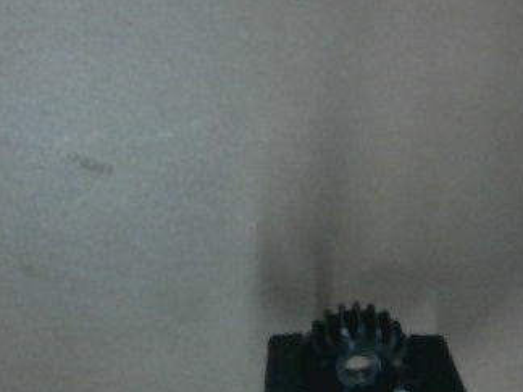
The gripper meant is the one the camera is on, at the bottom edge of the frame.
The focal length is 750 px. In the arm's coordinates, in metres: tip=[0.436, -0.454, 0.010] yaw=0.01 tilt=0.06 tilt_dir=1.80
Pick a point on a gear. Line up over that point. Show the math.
Gear: at (355, 347)
Going straight down, the gripper lands at: (355, 383)
Offset right in the picture: about 0.000 m
Offset up in the picture: about 0.011 m
Picture right, in the arm's axes = (cos(yaw), sin(yaw)) = (cos(0.01), sin(0.01)) = (1.000, 0.010)
Picture up, in the arm's axes = (-sin(yaw), cos(yaw)) = (-0.010, 1.000)
Move = offset right * picture right + offset up * picture up = 0.000 * (1.000, 0.010) + 0.011 * (-0.010, 1.000) = (0.000, 0.011) m
New position = tip + move = (0.436, -0.454) + (0.000, 0.011) = (0.436, -0.443) m
Distance to move = sqrt(0.000^2 + 0.011^2) = 0.011 m
Lined up before moving (within 0.02 m)? 0.011 < 0.02, so yes
